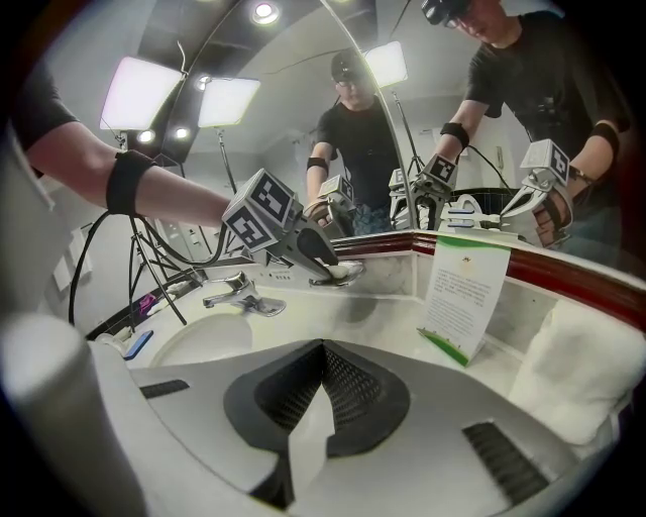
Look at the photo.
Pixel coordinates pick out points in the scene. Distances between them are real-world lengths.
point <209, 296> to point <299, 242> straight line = 0.68m
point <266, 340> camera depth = 0.29m
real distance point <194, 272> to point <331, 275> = 1.15m
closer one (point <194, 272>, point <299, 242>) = point <299, 242>
